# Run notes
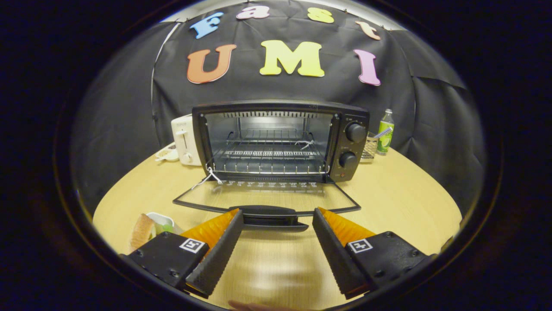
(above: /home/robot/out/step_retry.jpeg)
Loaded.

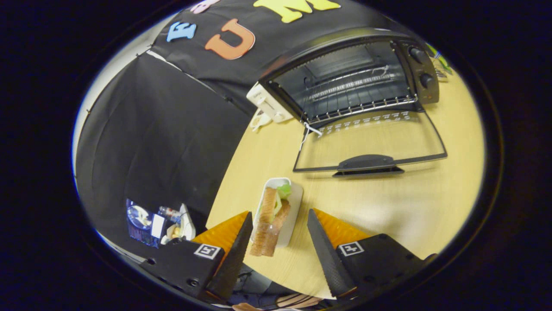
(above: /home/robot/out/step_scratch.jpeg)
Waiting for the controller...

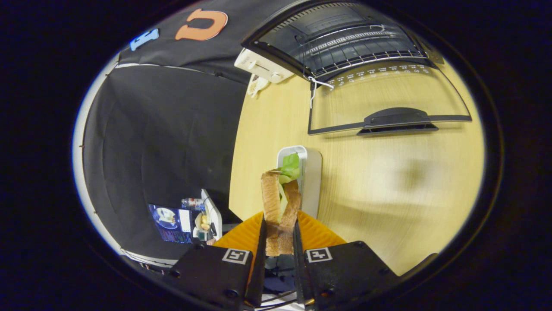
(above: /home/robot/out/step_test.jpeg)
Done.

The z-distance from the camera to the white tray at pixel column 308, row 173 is 18.8 centimeters.
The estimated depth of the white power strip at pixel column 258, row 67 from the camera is 26.8 centimeters.
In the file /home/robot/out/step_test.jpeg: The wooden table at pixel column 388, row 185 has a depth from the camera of 13.3 centimeters.
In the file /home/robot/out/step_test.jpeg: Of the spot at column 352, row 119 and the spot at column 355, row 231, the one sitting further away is the spot at column 352, row 119.
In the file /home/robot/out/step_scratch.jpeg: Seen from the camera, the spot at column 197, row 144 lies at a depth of 76.3 centimeters.
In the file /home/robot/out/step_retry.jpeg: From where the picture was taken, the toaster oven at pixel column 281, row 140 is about 42.9 centimeters away.
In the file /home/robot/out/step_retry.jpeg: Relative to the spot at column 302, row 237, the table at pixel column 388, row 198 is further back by 4.8 centimeters.
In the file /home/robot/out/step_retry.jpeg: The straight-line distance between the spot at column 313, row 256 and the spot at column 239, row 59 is 87.6 centimeters.
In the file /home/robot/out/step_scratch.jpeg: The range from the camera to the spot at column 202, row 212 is 79.5 centimeters.
